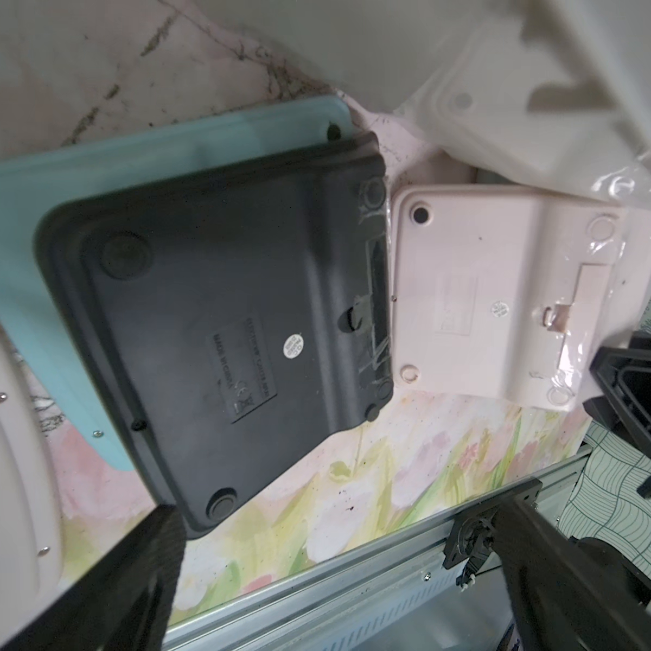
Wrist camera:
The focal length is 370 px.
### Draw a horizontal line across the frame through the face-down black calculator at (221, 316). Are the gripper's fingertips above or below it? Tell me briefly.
The gripper's fingertips appear below the face-down black calculator at (221, 316) in the frame.

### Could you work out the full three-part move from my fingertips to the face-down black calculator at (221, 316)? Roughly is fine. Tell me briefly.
4 centimetres to the left, 4 centimetres up and 4 centimetres forward to get there.

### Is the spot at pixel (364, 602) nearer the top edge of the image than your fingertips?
No.

